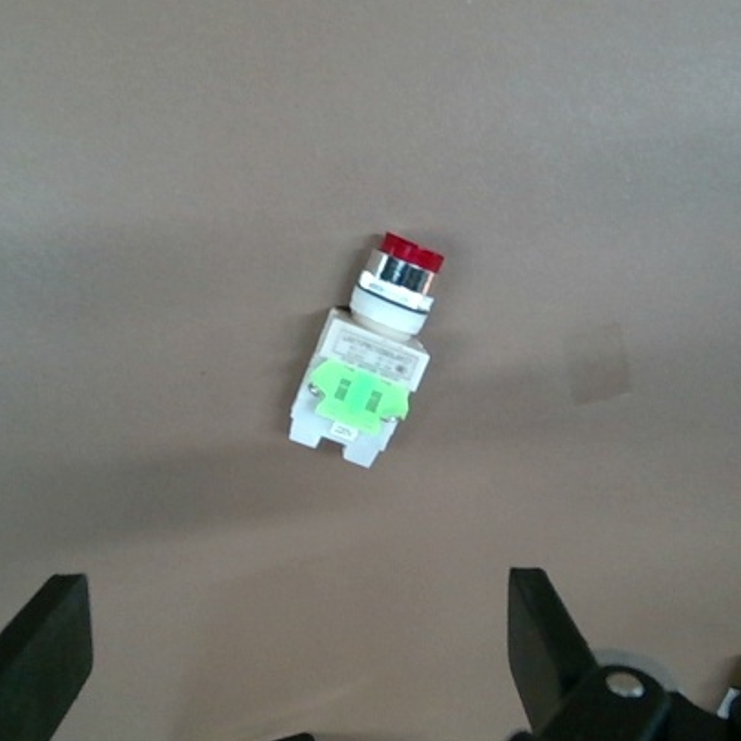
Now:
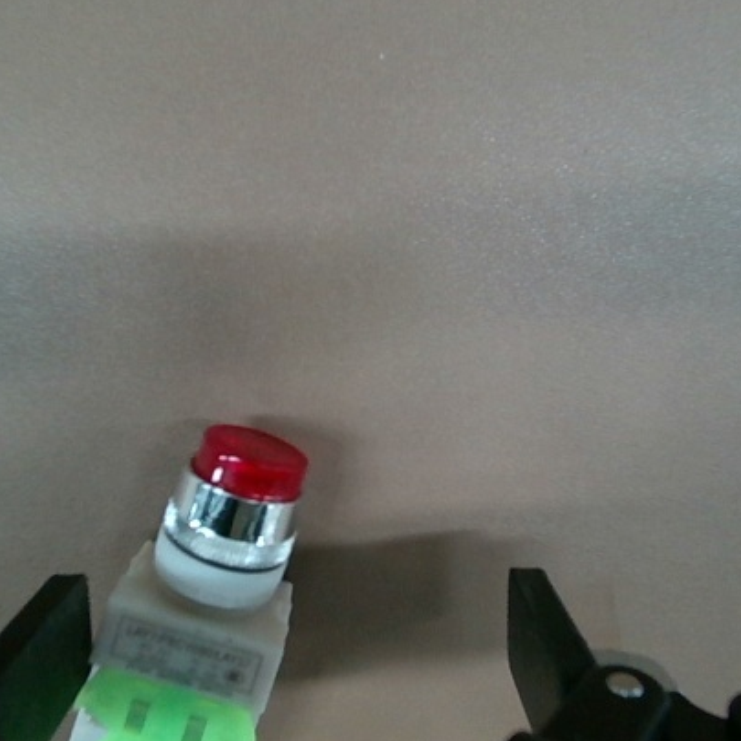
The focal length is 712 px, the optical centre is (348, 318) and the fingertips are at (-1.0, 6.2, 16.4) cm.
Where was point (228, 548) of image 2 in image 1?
[400, 295]
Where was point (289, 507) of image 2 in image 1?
[435, 277]
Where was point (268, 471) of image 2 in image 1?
[423, 254]
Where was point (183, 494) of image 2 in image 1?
[372, 264]
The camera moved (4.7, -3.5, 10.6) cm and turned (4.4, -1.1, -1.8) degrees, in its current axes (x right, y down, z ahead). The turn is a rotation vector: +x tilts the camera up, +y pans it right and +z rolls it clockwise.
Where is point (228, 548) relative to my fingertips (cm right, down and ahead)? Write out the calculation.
Match in image 1: (400, 295)
Lens distortion: small
Without the rotation = (400, 295) rotated by (-4.4, 1.1, 1.8) degrees = (414, 352)
Shift in y = 352 − 548 = -196 px
Pixels from centre = 352 − 318 = 34 px
Depth = (focal length × move down − pixels from centre × move ahead) / shift = (712 × (-3.5) − 34 × 10.6) / (-196) = (-2492 − 360.4) / (-196) = -2852.4 / (-196) = 14.6 cm
Right of the camera = (x − centre x) × depth / focal length = (228 − 348) × 14.6 / 712 = -2.5 cm
Down from the camera = (y − centre y) × depth / focal length = (548 − 318) × 14.6 / 712 = 4.7 cm
From the fingertips = (right, down, depth) − fingertips = (-2.5, 4.7, 14.6) − (-1.0, 6.2, 16.4) = (-1.5, -1.5, -1.8) cm
Would the fingertips close on that exact spot? maybe
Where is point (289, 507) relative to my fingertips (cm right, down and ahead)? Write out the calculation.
Match in image 1: (435, 277)
Lens distortion: small
Without the rotation = (435, 277) rotated by (-4.4, 1.1, 1.8) degrees = (449, 335)
Shift in y = 335 − 507 = -172 px
Pixels from centre = 335 − 318 = 17 px
Depth = (focal length × move down − pixels from centre × move ahead) / shift = (712 × (-3.5) − 17 × 10.6) / (-172) = (-2492 − 180.2) / (-172) = -2672.2 / (-172) = 15.5 cm
Right of the camera = (x − centre x) × depth / focal length = (289 − 348) × 15.5 / 712 = -1.3 cm
Down from the camera = (y − centre y) × depth / focal length = (507 − 318) × 15.5 / 712 = 4.1 cm
From the fingertips = (right, down, depth) − fingertips = (-1.3, 4.1, 15.5) − (-1.0, 6.2, 16.4) = (-0.3, -2.1, -0.9) cm
Would the fingertips close on that exact spot? no
